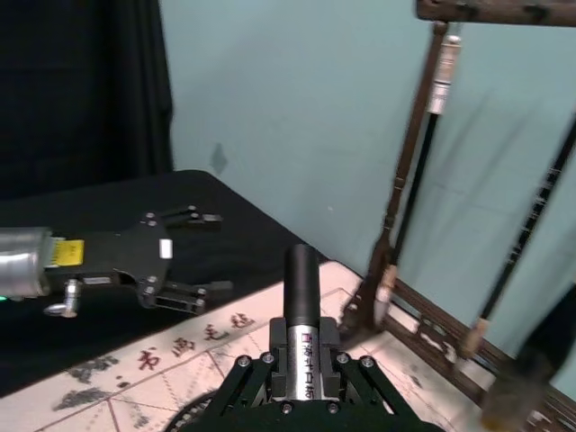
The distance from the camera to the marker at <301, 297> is 0.17 meters.
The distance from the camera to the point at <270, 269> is 0.50 meters.
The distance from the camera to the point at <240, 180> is 0.69 meters.
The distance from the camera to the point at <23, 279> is 0.26 meters.
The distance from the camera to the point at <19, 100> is 0.79 meters.
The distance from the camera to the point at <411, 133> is 0.27 meters.
